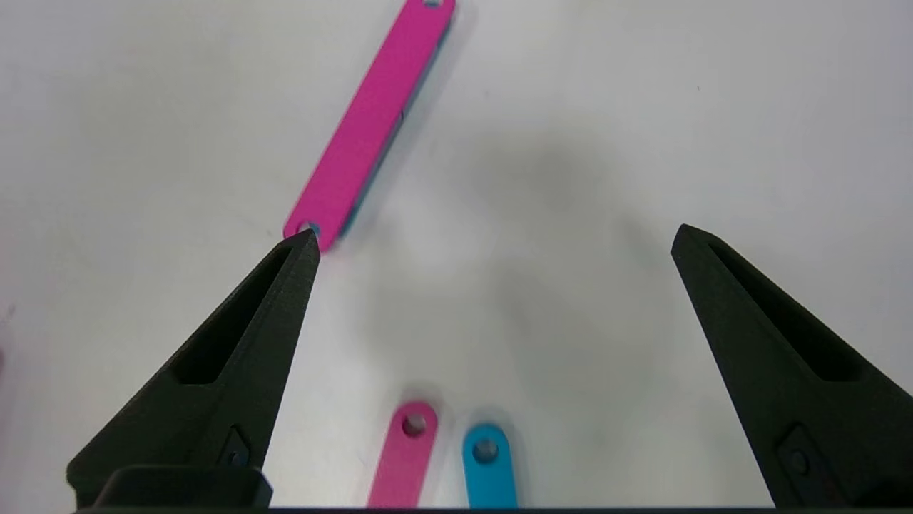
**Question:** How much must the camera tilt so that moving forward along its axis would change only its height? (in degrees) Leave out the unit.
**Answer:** 10

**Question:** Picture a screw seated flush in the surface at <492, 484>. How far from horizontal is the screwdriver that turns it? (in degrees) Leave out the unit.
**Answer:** 88

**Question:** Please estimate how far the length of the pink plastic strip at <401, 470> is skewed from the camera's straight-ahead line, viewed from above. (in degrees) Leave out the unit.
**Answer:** 12

